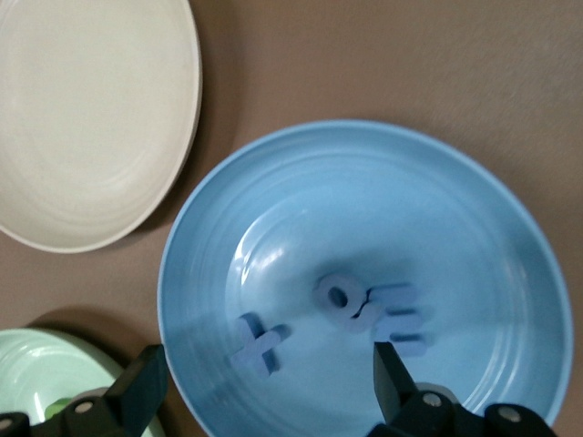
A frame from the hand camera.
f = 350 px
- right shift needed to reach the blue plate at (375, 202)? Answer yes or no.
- Yes
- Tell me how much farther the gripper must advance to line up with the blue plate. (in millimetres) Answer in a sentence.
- In the gripper's forward direction, the gap from the tips to the blue plate measures 29 mm.
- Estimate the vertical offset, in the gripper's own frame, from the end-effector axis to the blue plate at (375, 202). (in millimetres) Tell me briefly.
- The gripper should go 66 mm up.
